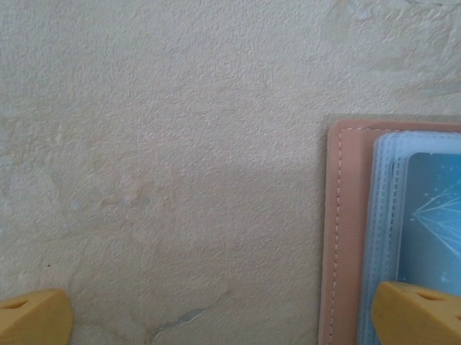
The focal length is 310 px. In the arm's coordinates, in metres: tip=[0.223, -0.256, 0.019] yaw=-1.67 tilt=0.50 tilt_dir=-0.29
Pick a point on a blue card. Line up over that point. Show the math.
Blue card: at (434, 256)
Going straight down, the gripper lands at: (216, 294)
Offset right in the picture ≈ 0.066 m
Offset up in the picture ≈ 0.015 m
Picture right, in the arm's axes = (cos(yaw), sin(yaw)) = (cos(-1.67), sin(-1.67)) = (-0.099, -0.995)
Picture up, in the arm's axes = (-sin(yaw), cos(yaw)) = (0.995, -0.099)
Move = offset right * picture right + offset up * picture up = 0.066 * (-0.099, -0.995) + 0.015 * (0.995, -0.099) = (0.008, -0.067) m
Goal = tip + move = (0.223, -0.256) + (0.008, -0.067) = (0.231, -0.323) m
Length of the move = sqrt(0.008^2 + (-0.067)^2) = 0.067 m
Already lined up (within 0.02 m)? 0.067 >= 0.02, so no
